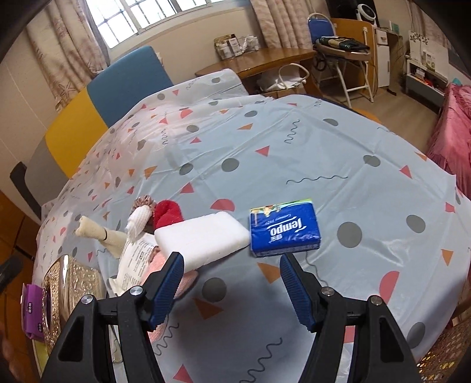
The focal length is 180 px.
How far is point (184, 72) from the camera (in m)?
0.90
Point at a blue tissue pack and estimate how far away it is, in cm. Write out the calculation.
Location: (282, 228)
Opposite edges: (250, 233), (317, 223)
Span in pixels = √((317 - 250)² + (233 - 223)²) = 68 px
True span ≈ 7.1 cm
Depth = focal length × true span / span in pixels = 180 × 7.1 / 68 = 18.8 cm
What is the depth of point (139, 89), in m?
0.64
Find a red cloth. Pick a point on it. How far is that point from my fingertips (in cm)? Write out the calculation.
Where the fingertips would meet: at (233, 255), depth ≈ 12.9 cm
Red cloth: at (167, 213), depth ≈ 25.4 cm
Forward = object depth - fingertip depth = 25.4 - 12.9 = 12.5 cm
Right of the fingertips ≈ -9.5 cm
Down from the fingertips ≈ -2.5 cm
Distance = √(forward² + right² + down²) = √(12.5² + (-9.5)² + (-2.5)²) = 15.9 cm
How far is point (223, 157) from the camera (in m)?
0.32
